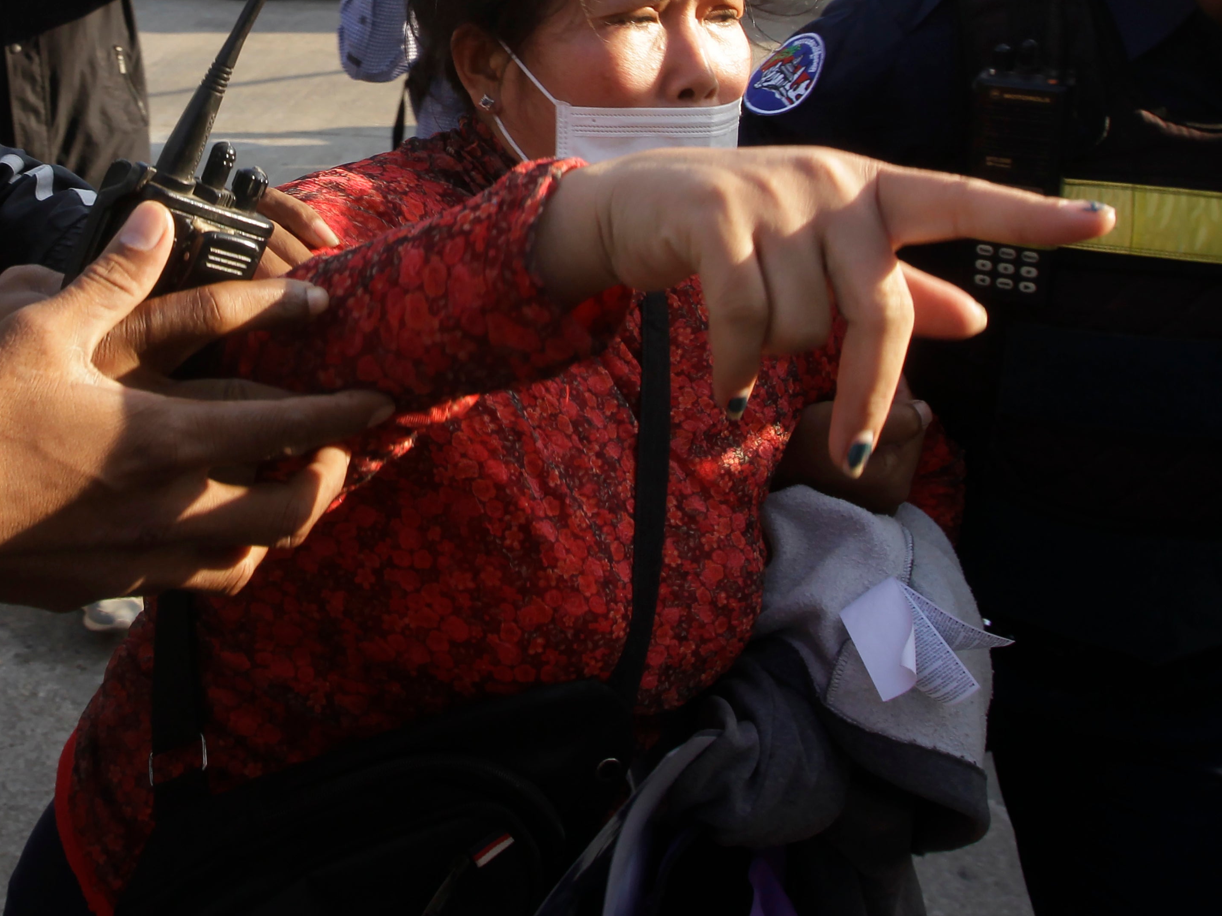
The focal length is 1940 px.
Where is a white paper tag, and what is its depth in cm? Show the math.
Pixel: (913, 642)
Opposite edges: (847, 608), (980, 682)
Size in the image = sqrt((980 - 847)^2 + (682 - 608)^2) = 152 px
Actual size: about 8.4 cm
Depth = focal length * actual size / size in the image = 1940 * 8.4 / 152 = 107.2 cm
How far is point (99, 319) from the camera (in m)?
0.87
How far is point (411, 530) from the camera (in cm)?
100.4
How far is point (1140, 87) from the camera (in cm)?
129.5
